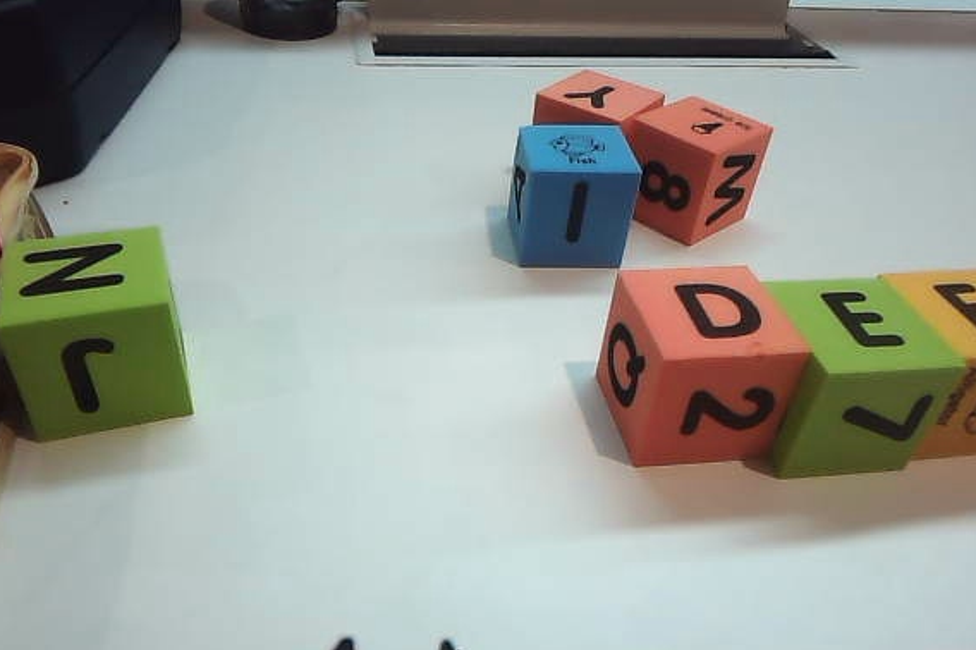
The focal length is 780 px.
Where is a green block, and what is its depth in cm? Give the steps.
Position in the image: (88, 331)
Opposite edges: (71, 236), (106, 428)
Size in the image = √((106 − 71)² + (428 − 236)²) = 195 px
Actual size ≈ 6.8 cm
Depth = focal length × actual size ÷ size in the image = 780 × 6.8 ÷ 195 = 27.2 cm
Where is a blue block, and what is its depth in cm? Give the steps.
Position in the image: (578, 174)
Opposite edges: (573, 126), (573, 265)
Size in the image = 265 − 126 = 139 px
Actual size ≈ 6.6 cm
Depth = focal length × actual size ÷ size in the image = 780 × 6.6 ÷ 139 = 37.0 cm
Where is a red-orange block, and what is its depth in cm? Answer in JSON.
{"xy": [703, 360], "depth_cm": 24.7}
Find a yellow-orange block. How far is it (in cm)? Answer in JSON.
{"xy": [963, 303], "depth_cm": 28.1}
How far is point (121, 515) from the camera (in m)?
0.248
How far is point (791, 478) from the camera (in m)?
0.277
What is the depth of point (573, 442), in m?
0.284
